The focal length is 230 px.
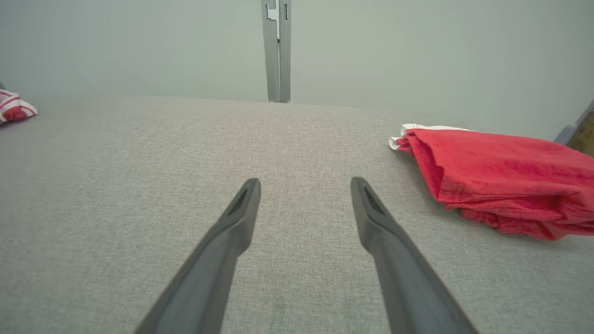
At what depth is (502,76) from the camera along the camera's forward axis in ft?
2.025

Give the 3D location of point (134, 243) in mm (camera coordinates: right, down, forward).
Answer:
(-128, 61, 179)

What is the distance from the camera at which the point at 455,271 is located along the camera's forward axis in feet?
0.577

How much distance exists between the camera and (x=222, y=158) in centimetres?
26.0

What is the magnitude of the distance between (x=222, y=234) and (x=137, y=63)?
30.10 inches

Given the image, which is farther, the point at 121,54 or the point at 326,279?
the point at 121,54

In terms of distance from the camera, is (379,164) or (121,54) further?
(121,54)

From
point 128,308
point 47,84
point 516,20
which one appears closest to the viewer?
point 128,308

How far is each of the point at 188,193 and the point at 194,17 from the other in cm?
54.5

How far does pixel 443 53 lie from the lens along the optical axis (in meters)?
0.589

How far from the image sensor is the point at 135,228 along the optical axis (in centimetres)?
18.9

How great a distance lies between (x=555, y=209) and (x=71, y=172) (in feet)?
1.519

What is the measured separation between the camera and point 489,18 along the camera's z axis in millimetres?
531

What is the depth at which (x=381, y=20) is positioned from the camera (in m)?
0.550

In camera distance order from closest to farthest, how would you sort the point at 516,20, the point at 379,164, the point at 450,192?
1. the point at 450,192
2. the point at 379,164
3. the point at 516,20

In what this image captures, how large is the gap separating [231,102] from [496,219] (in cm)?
38.5

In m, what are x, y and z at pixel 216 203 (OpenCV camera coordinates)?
(-0.074, 0.035, 0.210)

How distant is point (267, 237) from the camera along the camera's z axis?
7.42 inches

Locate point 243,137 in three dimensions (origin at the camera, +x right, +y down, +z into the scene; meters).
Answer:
(-0.069, -0.037, 0.298)

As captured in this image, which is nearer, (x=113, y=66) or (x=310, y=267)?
(x=310, y=267)

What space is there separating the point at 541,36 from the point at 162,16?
0.964m

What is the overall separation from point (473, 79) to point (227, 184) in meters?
0.735

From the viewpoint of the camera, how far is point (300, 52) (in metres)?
0.606
